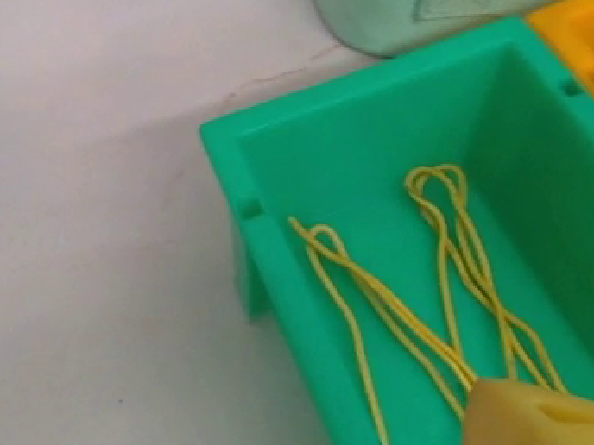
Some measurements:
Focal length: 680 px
> Depth reading at point [463, 240]?
about 27.7 cm
> Depth reading at point [501, 332]?
about 26.1 cm
> Depth reading at point [480, 87]?
about 24.8 cm
> Depth reading at point [398, 4]?
about 29.7 cm
> Depth reading at point [237, 147]?
about 20.8 cm
> Depth reading at point [156, 399]?
about 24.9 cm
> Work out how far point [106, 302] is from the camera's viewpoint.
about 26.5 cm
